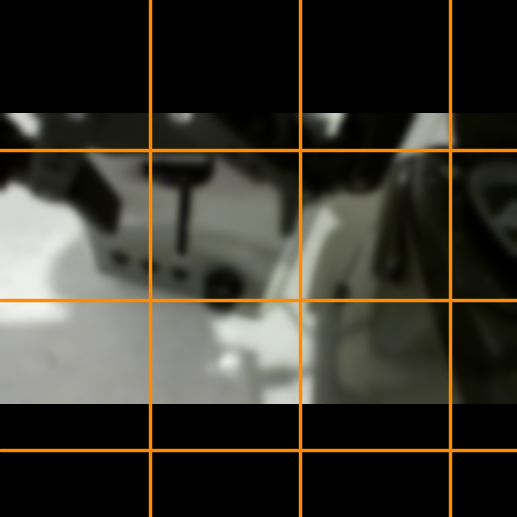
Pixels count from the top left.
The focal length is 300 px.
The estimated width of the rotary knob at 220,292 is 3 centimeters.
